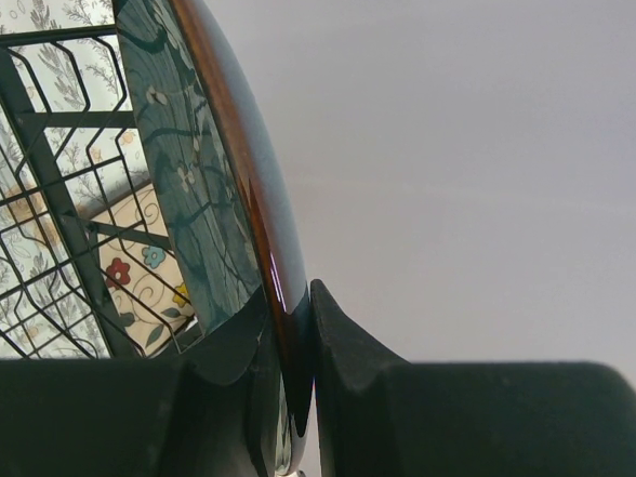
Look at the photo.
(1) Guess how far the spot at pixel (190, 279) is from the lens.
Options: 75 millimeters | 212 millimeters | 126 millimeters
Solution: 212 millimeters
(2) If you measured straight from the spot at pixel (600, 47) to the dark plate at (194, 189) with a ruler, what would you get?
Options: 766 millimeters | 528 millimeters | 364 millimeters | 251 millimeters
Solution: 364 millimeters
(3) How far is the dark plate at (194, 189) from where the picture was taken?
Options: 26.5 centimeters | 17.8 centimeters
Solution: 17.8 centimeters
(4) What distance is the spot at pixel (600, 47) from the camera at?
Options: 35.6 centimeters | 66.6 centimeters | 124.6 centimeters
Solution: 35.6 centimeters
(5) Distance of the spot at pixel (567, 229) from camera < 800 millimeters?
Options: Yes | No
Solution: Yes
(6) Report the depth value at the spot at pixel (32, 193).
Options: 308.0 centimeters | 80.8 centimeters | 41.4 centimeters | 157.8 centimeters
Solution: 41.4 centimeters
